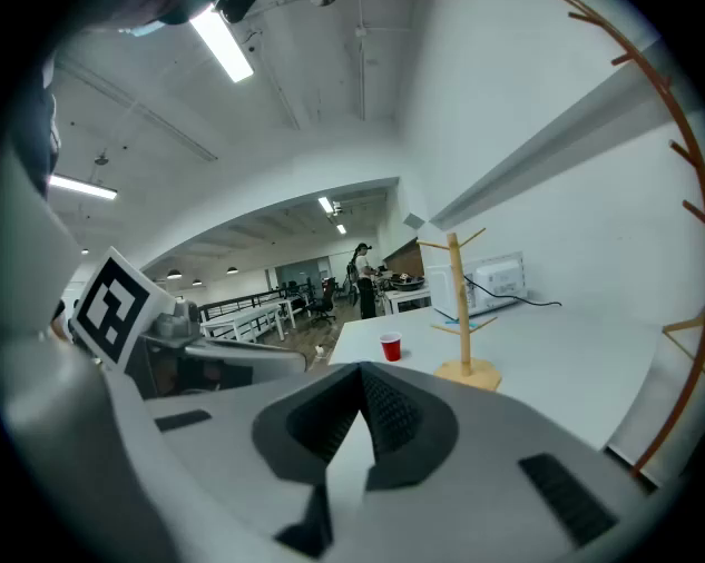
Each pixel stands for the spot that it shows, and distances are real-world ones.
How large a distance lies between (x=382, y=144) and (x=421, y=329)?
237.0cm

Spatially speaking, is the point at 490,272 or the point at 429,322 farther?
the point at 429,322

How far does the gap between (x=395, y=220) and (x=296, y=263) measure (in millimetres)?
3316

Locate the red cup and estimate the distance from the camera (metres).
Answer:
(392, 346), 0.484 metres

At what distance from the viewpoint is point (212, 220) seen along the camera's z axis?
204.6 centimetres

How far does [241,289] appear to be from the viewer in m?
5.20

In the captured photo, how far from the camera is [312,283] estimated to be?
17.206ft

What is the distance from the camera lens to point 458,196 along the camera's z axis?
1080 millimetres

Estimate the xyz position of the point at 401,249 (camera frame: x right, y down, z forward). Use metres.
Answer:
(1.213, -0.787, 3.993)

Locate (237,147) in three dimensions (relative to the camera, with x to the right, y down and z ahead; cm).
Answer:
(-186.1, -212.9, 194.4)

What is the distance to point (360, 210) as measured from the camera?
4.95m

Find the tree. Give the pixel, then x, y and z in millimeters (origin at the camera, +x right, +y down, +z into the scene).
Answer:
(463, 313), at (232, 67, 306)

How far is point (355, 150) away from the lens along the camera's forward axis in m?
1.87

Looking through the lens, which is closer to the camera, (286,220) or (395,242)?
(395,242)

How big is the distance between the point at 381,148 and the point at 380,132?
29.1 centimetres

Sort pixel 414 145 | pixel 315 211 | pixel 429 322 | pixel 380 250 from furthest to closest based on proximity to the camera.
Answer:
1. pixel 380 250
2. pixel 315 211
3. pixel 414 145
4. pixel 429 322

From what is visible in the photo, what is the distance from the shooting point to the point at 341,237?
521.0 centimetres

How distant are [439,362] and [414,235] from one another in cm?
246.1

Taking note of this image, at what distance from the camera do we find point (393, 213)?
141.48 inches
